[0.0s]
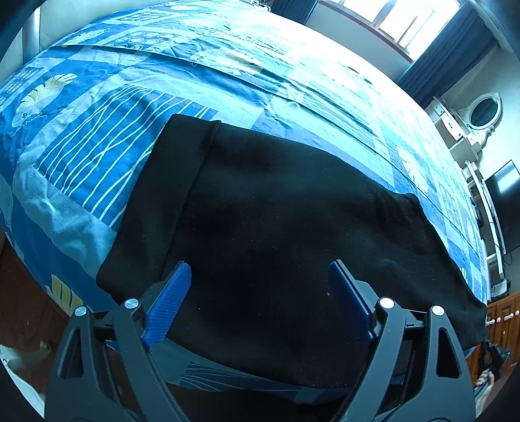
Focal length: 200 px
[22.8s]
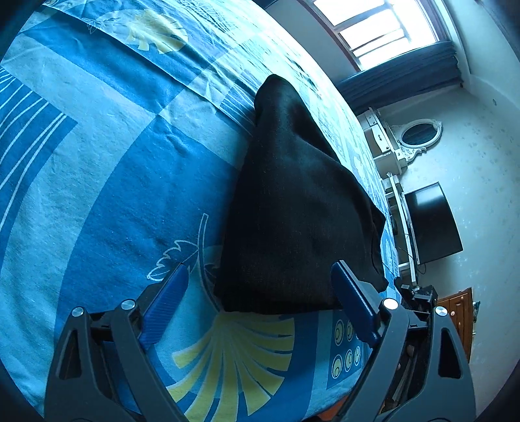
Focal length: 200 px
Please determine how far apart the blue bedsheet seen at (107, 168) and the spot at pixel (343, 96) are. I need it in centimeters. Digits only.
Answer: 313.1
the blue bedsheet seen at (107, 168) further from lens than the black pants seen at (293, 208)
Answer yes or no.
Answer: No.
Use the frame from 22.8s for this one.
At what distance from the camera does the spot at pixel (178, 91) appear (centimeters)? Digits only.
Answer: 14.2
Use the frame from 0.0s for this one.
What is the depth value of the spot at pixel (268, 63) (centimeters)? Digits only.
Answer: 30.9
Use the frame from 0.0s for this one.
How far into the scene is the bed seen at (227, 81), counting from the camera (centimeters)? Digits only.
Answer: 23.3
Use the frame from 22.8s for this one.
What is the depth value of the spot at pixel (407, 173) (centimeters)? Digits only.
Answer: 205.1
